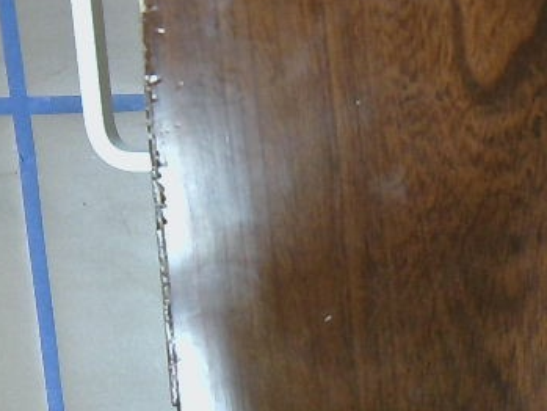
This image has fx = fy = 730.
depth to the white handle at (90, 41): 30.2 cm
the spot at (104, 290) vs the spot at (530, 261) nearer: the spot at (530, 261)
depth at the spot at (195, 287): 22.8 cm
the spot at (420, 76) depth from viewpoint: 21.3 cm
